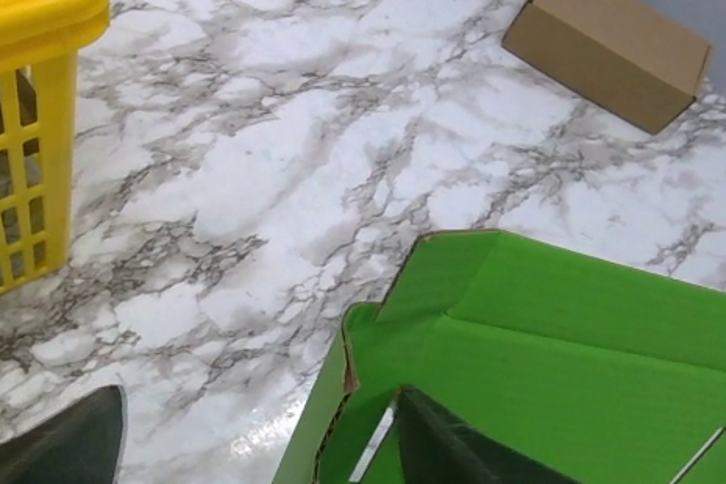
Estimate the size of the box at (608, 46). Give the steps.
Real size ~ 17.7 cm
Opposite edges: (529, 2), (696, 96)
Apparent size = sqrt((696 - 529)**2 + (96 - 2)**2) = 192 px
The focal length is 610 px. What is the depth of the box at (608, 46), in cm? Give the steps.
Depth = focal length * real size / apparent size = 610 * 17.7 / 192 = 56.2 cm
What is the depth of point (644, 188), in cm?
57.4
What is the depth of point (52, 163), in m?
0.302
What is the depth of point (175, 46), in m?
0.524
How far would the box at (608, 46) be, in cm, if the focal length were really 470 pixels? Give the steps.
Depth = focal length * real size / apparent size = 470 * 17.7 / 192 = 43.3 cm
